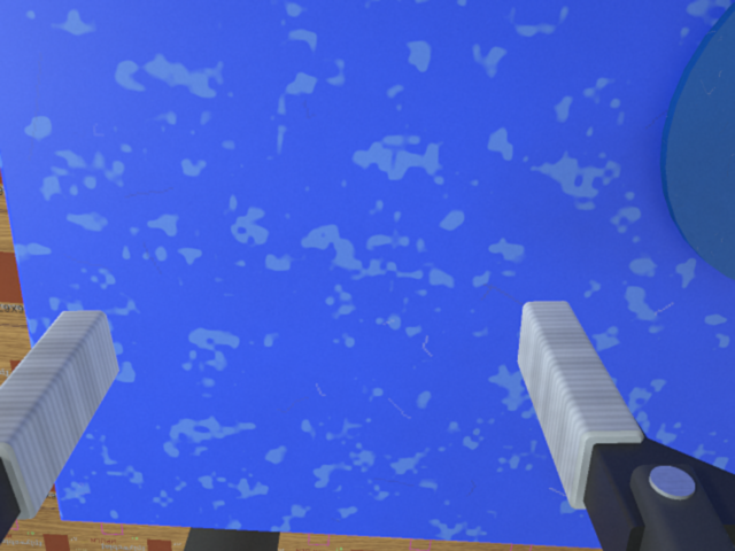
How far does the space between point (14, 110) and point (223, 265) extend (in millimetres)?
70

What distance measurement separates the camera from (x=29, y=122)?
0.178 metres

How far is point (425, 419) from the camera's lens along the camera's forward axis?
222 millimetres

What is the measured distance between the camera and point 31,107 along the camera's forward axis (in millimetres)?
176

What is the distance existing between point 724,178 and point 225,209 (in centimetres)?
14.2

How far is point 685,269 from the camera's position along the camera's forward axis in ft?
0.649

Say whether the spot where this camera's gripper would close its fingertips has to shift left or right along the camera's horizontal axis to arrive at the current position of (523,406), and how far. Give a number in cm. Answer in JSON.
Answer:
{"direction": "right", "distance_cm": 6.2}

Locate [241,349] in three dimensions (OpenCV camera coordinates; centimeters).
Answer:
(-4.1, 2.4, 20.9)

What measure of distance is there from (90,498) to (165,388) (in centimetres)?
6.0

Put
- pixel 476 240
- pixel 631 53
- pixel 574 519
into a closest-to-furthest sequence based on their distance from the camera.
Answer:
pixel 631 53 < pixel 476 240 < pixel 574 519

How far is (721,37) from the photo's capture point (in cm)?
16.5

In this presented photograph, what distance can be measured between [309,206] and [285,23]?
1.97 inches

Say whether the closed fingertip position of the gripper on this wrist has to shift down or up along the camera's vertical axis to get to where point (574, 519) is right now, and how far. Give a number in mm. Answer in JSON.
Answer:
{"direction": "down", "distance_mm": 81}

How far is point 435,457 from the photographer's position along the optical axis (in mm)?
229

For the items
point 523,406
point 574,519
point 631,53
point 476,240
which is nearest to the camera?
point 631,53

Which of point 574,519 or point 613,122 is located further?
point 574,519

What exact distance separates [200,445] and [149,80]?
124mm

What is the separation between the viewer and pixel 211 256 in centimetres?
19.5

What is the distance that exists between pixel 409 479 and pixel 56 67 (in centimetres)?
17.3

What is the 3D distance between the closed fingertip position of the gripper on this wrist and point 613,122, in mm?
114

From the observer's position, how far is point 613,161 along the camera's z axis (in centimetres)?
18.3

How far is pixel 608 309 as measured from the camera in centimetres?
20.4

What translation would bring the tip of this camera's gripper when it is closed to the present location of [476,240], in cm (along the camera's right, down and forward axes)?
(4.2, -2.1, 7.9)

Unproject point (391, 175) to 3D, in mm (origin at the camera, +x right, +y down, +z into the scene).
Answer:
(7, -29, 184)

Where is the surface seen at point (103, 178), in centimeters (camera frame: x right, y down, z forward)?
(-7.5, -2.8, 18.5)

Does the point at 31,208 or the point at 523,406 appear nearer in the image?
the point at 31,208

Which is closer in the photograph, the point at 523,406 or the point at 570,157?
the point at 570,157
